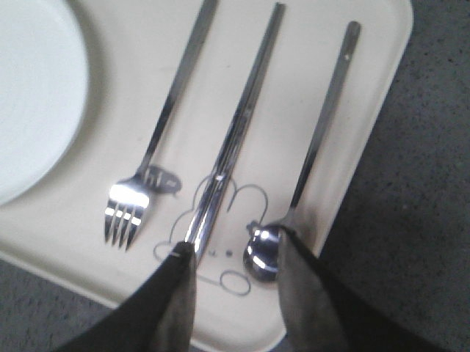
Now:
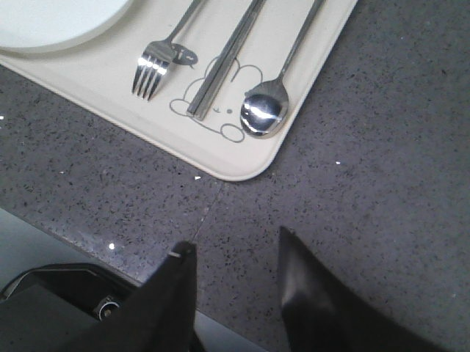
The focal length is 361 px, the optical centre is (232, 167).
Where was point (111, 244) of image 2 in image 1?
out of view
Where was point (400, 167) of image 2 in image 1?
[453, 314]
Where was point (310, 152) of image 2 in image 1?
hidden
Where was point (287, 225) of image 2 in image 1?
out of view
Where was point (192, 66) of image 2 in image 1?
[175, 194]
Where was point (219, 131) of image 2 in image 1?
[219, 282]
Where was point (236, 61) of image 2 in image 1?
[232, 181]
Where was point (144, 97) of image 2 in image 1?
[121, 246]
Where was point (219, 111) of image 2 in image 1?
[216, 254]
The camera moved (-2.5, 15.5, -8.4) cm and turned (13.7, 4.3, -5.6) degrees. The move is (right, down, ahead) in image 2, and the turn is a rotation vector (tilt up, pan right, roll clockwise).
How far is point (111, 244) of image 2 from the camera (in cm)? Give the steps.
In image 1: out of view, so can't triangulate
Estimated depth ≈ 26.0 cm
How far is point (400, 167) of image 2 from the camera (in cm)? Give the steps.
In image 1: (453, 314)
Lens distortion: small
Without the rotation = (453, 314) rotated by (-13.7, -4.3, 5.6) degrees = (425, 441)
Disparity in y = 441 - 167 = 274 px
Pixels from centre = 441 - 167 = 274 px
Depth = (focal length × move down - pixels from centre × move ahead) / disparity = (361 × 15.5 - 274 × (-8.4)) / 274 = (5595.5 - (-2301.6)) / 274 = 7897.1 / 274 = 28.8 cm
